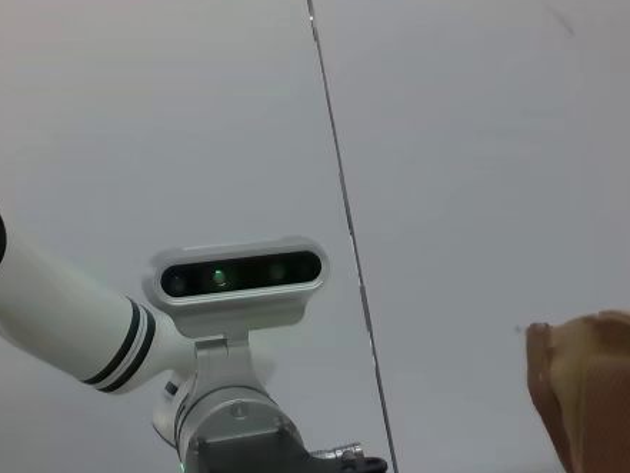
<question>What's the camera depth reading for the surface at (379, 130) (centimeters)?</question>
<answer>82.7 centimetres</answer>
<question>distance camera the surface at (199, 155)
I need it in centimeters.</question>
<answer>81.4 centimetres</answer>
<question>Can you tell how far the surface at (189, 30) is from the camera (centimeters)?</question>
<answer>81.4 centimetres</answer>
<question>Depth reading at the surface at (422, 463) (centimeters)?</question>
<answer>82.7 centimetres</answer>
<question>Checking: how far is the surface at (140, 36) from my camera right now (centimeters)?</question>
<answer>81.1 centimetres</answer>
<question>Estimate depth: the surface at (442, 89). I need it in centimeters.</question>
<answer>83.2 centimetres</answer>
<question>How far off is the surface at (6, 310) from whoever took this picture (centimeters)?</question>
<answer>47.5 centimetres</answer>
